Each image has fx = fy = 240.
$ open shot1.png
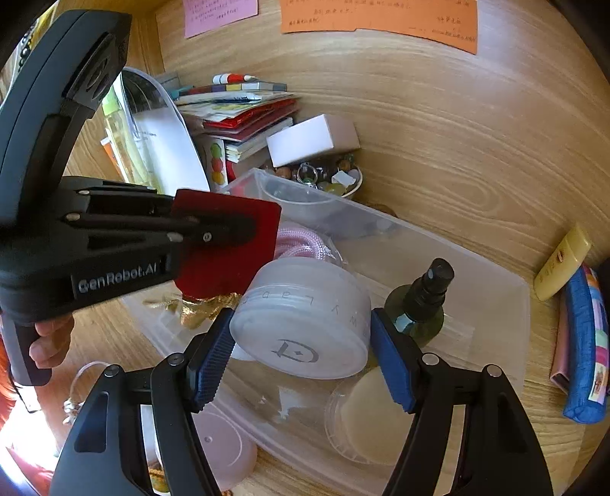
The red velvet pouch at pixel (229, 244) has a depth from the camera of 5.4 inches.
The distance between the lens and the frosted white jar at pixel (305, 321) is 3.2 inches.
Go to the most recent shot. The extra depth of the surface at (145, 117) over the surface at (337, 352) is 4.6 inches.
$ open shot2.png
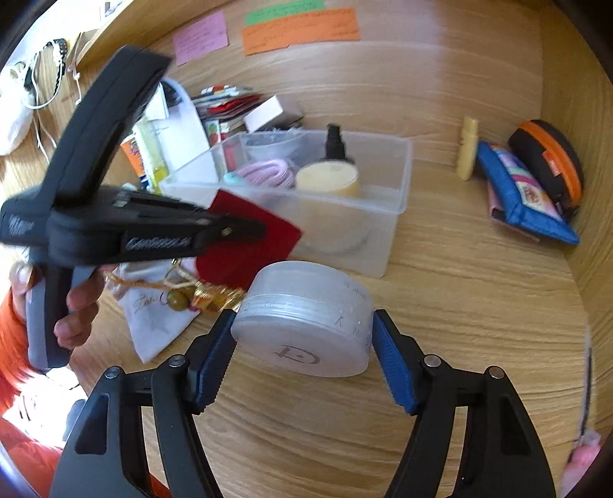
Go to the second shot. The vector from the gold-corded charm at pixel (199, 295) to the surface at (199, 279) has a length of 0.5 inches.
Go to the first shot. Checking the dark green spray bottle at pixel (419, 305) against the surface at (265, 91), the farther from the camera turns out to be the surface at (265, 91).
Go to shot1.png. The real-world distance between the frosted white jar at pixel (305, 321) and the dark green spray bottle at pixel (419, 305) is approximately 2.8 inches.
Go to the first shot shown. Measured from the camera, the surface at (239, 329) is 3.8 inches away.
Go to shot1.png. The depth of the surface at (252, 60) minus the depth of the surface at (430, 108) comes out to 1.9 inches.
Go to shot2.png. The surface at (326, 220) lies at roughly 6.7 inches from the camera.
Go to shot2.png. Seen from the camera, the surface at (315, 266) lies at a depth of 3.8 inches.
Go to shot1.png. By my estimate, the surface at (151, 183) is 11.1 inches from the camera.
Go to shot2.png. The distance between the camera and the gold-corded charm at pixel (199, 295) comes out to 6.7 inches.
